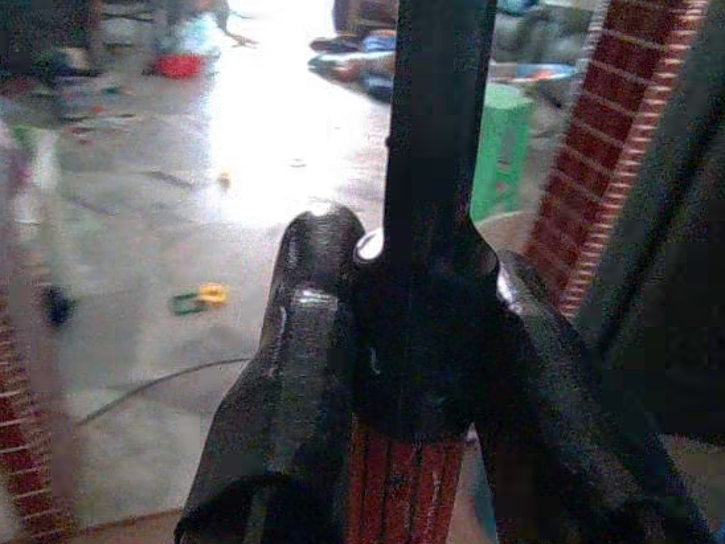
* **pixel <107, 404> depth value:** 42.3 inches
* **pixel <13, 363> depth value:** 25.4 inches
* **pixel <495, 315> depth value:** 3.0 inches
